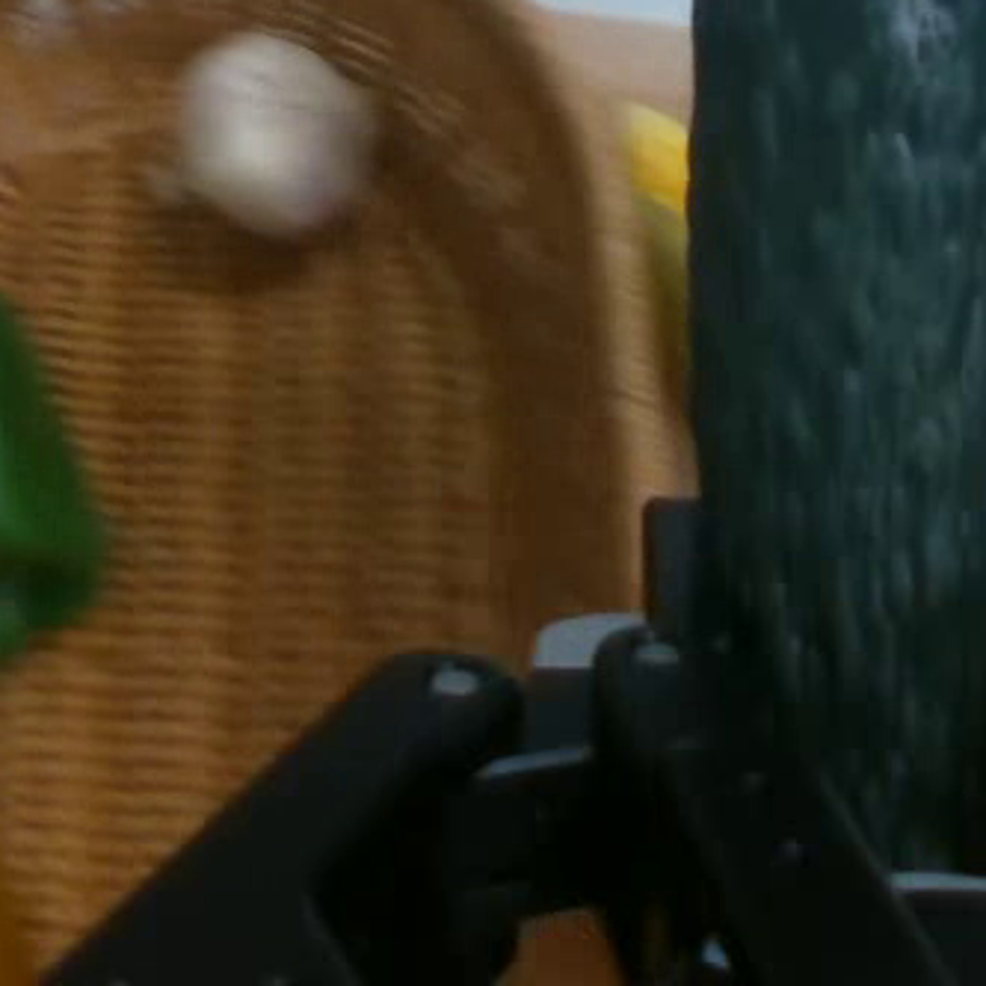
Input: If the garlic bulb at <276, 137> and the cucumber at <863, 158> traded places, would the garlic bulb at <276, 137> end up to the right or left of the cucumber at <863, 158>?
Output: right
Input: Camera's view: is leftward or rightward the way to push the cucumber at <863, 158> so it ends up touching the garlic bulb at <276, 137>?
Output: leftward
